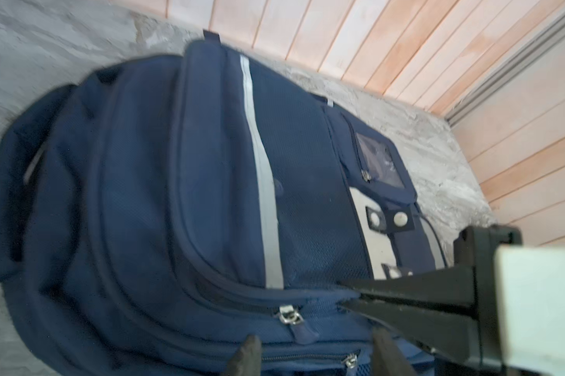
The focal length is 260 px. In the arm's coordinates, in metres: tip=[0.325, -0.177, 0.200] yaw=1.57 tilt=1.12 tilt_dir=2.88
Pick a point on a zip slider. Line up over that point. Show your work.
Zip slider: pixel (289, 314)
Where the gripper would land: (213, 367)
Error right in the image ≈ 0.010 m
Error up in the image ≈ 0.018 m
Image right, in the arm's axes = (cos(yaw), sin(yaw)) = (cos(1.57), sin(1.57)) = (0.001, 1.000)
Image up, in the arm's axes = (-sin(yaw), cos(yaw)) = (-1.000, 0.001)
Move = error right * image right + error up * image up = 0.010 * (0.001, 1.000) + 0.018 * (-1.000, 0.001) = (-0.018, 0.010) m
Goal = tip + move = (0.325, -0.177) + (-0.018, 0.010) = (0.307, -0.167) m
Distance to move = sqrt((-0.018)^2 + 0.010^2) = 0.021 m
Lined up to begin with (within 0.02 m)? 0.021 >= 0.02, so no
